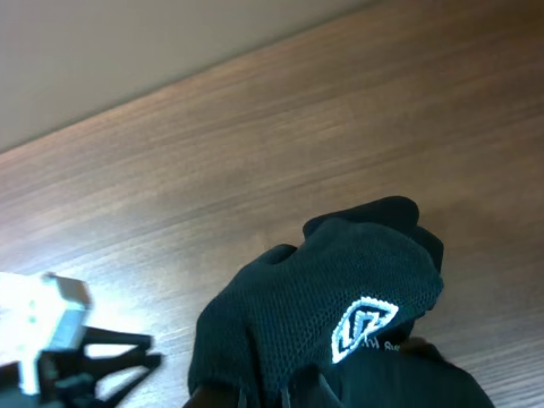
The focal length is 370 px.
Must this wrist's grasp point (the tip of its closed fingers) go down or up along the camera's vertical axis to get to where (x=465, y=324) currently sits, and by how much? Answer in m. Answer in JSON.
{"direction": "down", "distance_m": 0.105}

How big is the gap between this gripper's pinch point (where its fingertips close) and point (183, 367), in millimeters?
428

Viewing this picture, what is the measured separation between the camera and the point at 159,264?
0.515 metres

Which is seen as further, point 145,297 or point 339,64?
point 339,64

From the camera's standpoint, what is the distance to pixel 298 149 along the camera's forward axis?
0.526m

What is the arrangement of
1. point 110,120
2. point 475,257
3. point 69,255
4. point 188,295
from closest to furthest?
1. point 475,257
2. point 188,295
3. point 69,255
4. point 110,120

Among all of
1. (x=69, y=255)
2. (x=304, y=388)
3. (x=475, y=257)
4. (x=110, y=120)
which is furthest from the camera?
(x=110, y=120)

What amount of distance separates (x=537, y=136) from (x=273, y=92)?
0.360 metres

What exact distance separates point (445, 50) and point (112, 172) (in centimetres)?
53.1

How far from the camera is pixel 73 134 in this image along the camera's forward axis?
0.611 meters

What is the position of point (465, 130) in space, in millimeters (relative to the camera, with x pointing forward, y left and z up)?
(488, -257, 97)

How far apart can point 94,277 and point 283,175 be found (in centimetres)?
31.1

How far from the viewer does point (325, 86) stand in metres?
0.546

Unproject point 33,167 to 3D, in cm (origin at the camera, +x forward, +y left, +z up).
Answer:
(60.8, 40.0, 6.2)

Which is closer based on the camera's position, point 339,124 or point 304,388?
point 304,388

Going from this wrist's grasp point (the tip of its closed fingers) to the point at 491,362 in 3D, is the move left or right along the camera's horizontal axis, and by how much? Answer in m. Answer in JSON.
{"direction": "right", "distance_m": 0.245}

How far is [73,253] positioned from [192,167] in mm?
221

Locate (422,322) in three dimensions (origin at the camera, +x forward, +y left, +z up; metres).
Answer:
(0.433, -0.177, -0.140)

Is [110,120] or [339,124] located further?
[110,120]

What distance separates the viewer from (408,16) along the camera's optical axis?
55.4 cm

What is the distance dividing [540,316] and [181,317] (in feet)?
1.408

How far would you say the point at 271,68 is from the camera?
57.3cm

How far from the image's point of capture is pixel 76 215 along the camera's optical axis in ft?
1.852

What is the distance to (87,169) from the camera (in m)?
0.585

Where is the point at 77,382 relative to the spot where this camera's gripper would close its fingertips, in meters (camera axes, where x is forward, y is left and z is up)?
(0.174, 0.143, -0.098)

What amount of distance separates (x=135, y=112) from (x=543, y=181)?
591 mm

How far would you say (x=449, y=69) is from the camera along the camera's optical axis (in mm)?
517
